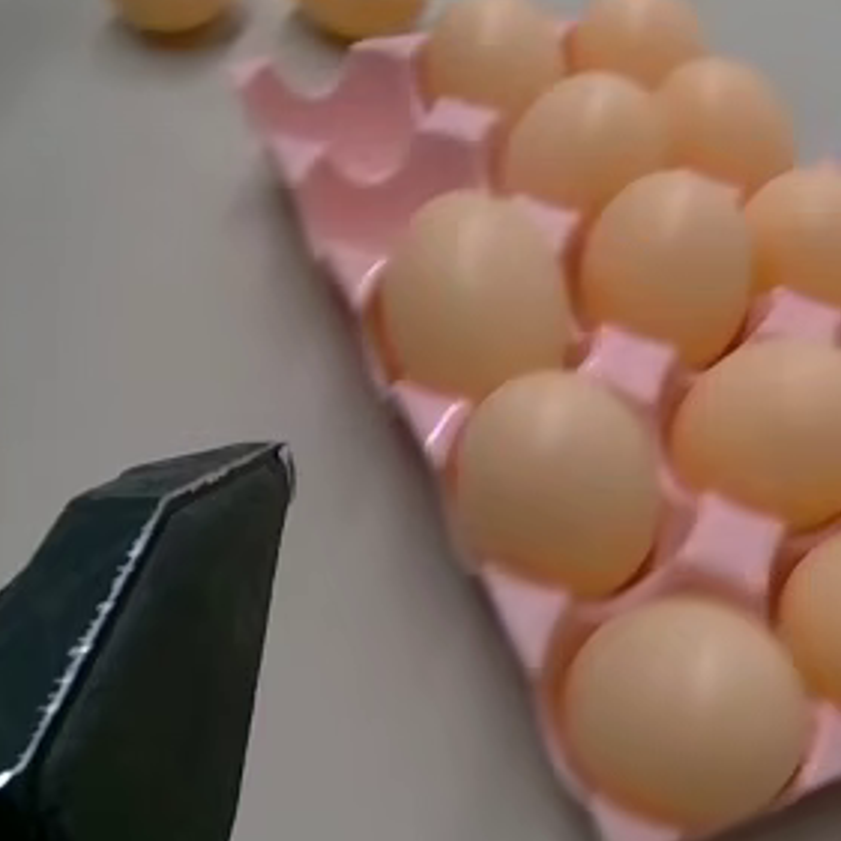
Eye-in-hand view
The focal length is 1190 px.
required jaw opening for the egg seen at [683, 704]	4.0 centimetres.
